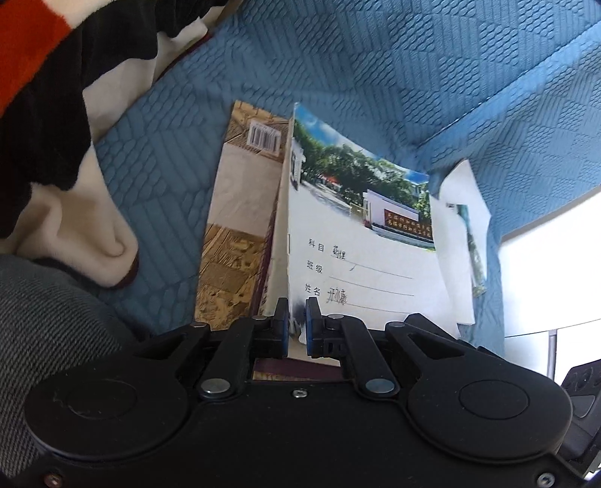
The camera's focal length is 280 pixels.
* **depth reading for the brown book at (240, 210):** 221 mm
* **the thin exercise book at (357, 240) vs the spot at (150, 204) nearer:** the spot at (150, 204)
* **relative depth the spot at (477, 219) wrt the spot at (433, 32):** 235 mm
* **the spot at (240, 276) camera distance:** 205 mm
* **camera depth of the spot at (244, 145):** 241 mm
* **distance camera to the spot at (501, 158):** 393 mm
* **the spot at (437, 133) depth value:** 388 mm
